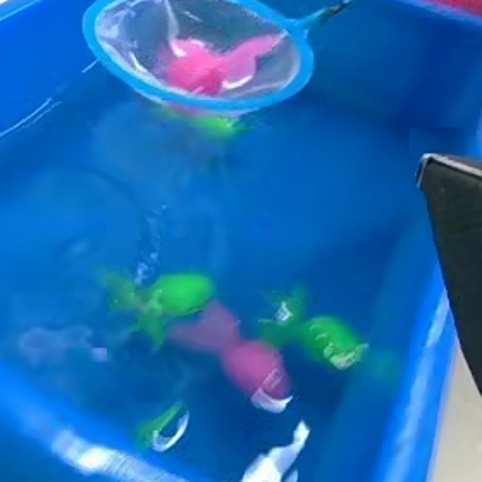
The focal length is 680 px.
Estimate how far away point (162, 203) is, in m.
0.27
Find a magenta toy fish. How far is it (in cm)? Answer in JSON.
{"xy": [252, 364], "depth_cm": 21.4}
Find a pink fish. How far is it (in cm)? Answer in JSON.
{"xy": [209, 67], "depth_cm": 26.1}
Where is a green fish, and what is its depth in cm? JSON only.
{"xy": [179, 295], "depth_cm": 23.2}
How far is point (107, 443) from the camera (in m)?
0.14
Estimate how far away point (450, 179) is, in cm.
9.1
